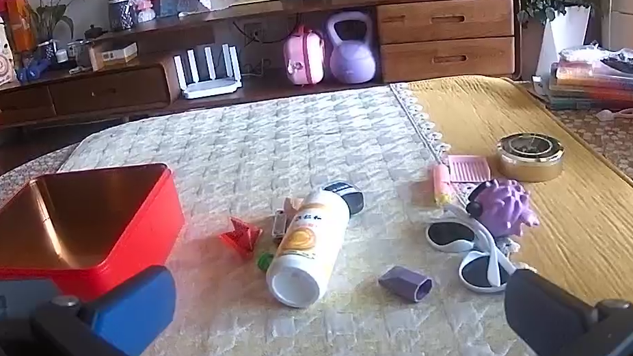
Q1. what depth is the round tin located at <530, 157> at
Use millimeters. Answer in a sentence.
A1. The distance from the camera to the round tin located at <530, 157> is 498 millimeters.

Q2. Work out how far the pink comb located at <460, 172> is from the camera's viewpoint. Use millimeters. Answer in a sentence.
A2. From where the picture was taken, the pink comb located at <460, 172> is about 524 millimeters away.

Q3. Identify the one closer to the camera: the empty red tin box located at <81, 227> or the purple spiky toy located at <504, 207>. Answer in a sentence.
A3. In the depth comparison of the empty red tin box located at <81, 227> and the purple spiky toy located at <504, 207>, the closer one is the purple spiky toy.

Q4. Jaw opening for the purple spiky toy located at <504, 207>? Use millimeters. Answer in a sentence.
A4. In reality, the purple spiky toy located at <504, 207> is 54 millimeters wide.

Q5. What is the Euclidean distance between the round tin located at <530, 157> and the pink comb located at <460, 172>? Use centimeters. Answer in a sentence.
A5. The real-world distance between the round tin located at <530, 157> and the pink comb located at <460, 172> is approximately 7.5 centimeters.

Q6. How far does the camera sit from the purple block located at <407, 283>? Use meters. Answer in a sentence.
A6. The depth of the purple block located at <407, 283> is 0.363 meters.

